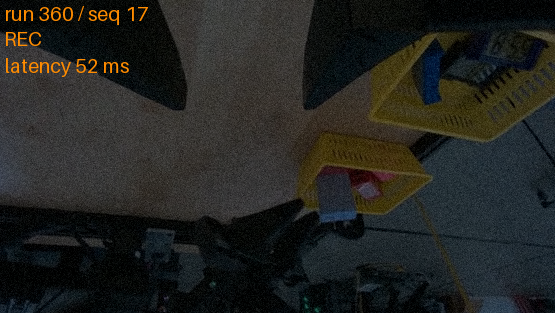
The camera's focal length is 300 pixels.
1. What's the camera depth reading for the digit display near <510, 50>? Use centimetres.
~25.7 centimetres
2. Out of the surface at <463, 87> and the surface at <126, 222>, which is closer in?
the surface at <463, 87>
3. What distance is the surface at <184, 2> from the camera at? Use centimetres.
~23.1 centimetres
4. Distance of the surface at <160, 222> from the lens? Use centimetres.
~53.9 centimetres
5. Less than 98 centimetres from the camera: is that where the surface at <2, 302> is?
yes
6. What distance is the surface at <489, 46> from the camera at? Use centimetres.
~25.3 centimetres
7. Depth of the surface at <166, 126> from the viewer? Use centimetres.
~34.4 centimetres
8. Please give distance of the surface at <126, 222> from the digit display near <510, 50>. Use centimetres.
~56.8 centimetres
